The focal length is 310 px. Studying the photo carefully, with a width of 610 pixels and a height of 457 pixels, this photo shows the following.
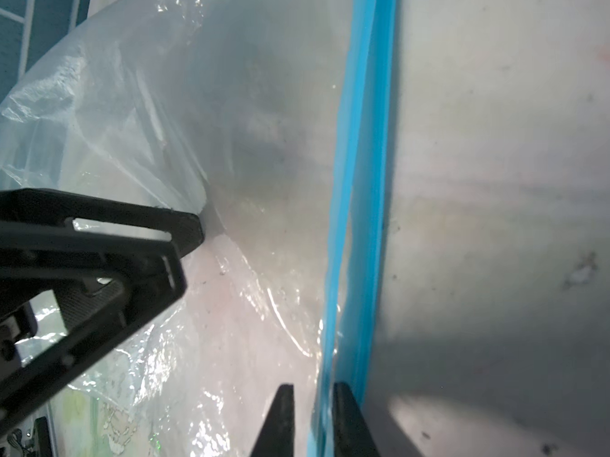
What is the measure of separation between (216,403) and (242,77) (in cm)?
14.5

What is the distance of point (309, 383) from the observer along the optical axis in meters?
0.108

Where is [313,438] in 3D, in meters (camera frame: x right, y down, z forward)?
(0.003, 0.068, 0.106)

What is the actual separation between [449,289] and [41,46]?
534 mm

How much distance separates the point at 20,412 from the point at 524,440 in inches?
4.73

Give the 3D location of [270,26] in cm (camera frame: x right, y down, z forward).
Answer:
(-1.5, -8.2, 13.2)

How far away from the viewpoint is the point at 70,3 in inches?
15.23

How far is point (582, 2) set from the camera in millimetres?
64

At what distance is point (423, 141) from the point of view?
0.085 m

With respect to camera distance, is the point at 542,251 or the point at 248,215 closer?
the point at 542,251

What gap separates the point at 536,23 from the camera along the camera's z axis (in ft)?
0.225

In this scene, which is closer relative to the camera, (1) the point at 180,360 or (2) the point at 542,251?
(2) the point at 542,251

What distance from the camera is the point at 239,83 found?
14.5 centimetres

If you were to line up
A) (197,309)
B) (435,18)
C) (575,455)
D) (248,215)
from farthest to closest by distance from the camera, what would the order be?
(197,309) > (248,215) > (435,18) > (575,455)

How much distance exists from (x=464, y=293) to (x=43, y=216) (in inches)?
6.00

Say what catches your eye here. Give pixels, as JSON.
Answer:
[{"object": "zipper", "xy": [360, 127]}]

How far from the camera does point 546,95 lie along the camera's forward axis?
0.067 meters

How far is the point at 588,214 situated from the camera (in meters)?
0.062
